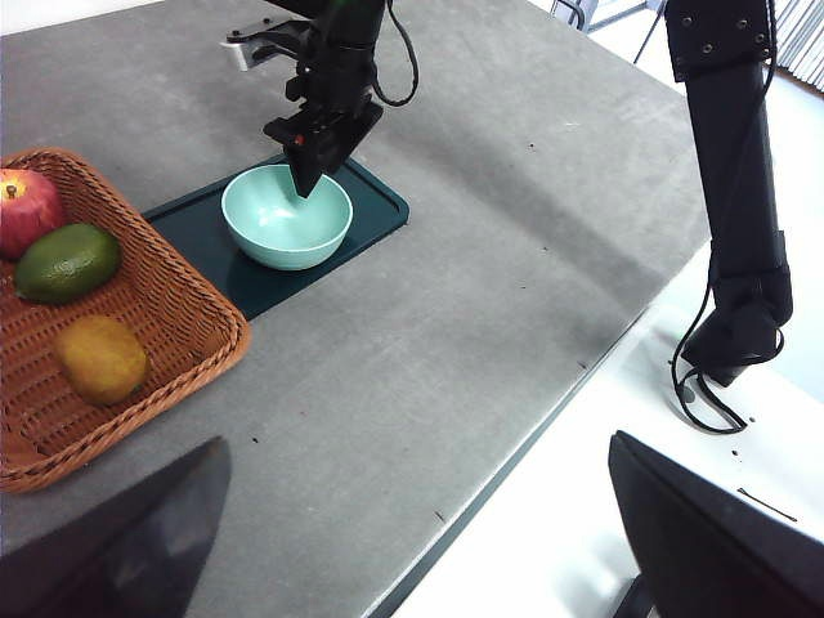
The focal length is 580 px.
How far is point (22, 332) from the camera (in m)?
0.477
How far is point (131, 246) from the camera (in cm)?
50.7
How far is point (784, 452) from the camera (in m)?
0.566
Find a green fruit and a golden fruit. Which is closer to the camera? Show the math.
Green fruit: pixel (68, 264), depth ≈ 47.2 cm
Golden fruit: pixel (102, 359), depth ≈ 42.8 cm
Compare the depths: 42.8 < 47.2
Answer: golden fruit
